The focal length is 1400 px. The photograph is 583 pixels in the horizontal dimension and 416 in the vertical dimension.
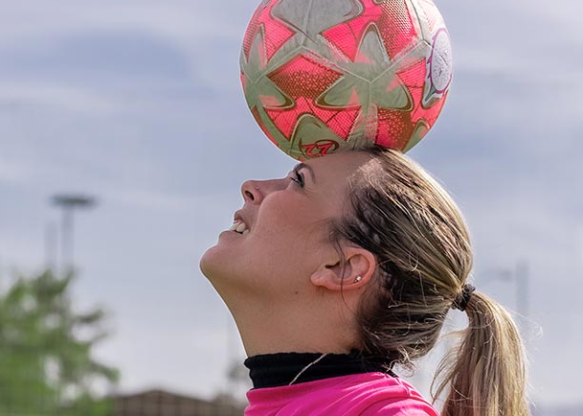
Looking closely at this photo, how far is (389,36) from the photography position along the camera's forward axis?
2.42 meters

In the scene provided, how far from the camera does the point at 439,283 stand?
2.00m

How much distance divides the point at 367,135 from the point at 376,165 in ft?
0.76

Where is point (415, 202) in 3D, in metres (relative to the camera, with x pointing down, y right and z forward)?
(-0.01, 0.18, 1.99)

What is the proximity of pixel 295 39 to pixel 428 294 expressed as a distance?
640 mm

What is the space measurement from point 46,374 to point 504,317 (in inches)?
771

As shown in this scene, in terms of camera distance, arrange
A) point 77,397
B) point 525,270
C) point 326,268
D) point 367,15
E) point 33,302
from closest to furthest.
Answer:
point 326,268, point 367,15, point 525,270, point 77,397, point 33,302

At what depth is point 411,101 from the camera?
7.77 feet

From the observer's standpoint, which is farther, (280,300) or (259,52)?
(259,52)

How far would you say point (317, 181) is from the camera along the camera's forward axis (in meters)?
2.04

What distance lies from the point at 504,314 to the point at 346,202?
1.06 ft

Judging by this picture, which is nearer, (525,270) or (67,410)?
(525,270)

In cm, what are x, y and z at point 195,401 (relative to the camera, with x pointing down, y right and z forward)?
(241, -120, 1756)

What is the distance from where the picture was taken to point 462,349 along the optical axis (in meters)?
2.10

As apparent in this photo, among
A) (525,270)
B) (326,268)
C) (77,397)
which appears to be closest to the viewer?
(326,268)

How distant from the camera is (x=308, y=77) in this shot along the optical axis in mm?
2407

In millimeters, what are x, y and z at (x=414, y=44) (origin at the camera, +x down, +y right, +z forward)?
(-284, 213, 2436)

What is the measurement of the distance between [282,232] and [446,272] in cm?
24

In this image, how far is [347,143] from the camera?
7.57ft

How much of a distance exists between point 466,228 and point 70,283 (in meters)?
17.7

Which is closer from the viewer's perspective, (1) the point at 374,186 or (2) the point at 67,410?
(1) the point at 374,186

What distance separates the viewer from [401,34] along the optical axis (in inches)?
95.7

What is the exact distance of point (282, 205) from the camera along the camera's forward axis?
79.6 inches
